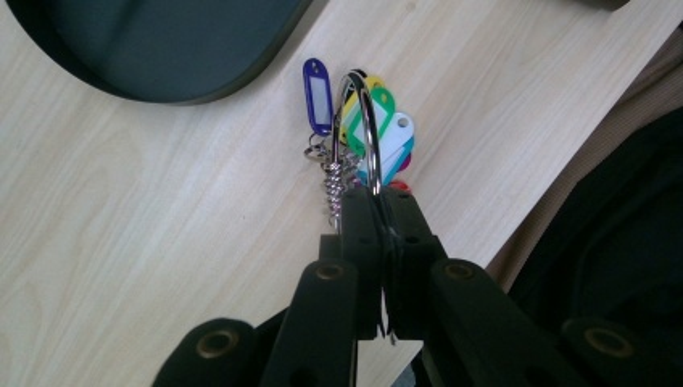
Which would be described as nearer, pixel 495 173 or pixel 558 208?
pixel 495 173

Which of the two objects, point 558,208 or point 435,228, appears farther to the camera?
point 558,208

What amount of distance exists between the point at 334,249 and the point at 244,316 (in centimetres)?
18.6

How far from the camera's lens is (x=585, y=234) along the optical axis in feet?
0.953

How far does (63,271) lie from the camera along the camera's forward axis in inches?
9.17

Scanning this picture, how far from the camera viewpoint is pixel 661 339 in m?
0.282

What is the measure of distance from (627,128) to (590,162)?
45mm

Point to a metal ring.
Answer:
(363, 136)

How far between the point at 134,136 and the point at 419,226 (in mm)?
206

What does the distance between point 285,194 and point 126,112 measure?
0.112 meters

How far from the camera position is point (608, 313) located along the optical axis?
284 millimetres

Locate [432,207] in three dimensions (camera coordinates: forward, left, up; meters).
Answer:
(0.242, -0.063, -0.009)

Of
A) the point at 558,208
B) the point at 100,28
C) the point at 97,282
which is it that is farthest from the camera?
the point at 558,208

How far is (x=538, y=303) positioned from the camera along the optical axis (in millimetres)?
313

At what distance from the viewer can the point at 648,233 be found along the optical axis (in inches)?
10.89

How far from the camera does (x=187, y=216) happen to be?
23.2 cm

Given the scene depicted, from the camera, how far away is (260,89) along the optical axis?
22.1cm

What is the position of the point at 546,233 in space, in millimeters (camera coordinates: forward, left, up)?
(303, -179, -34)
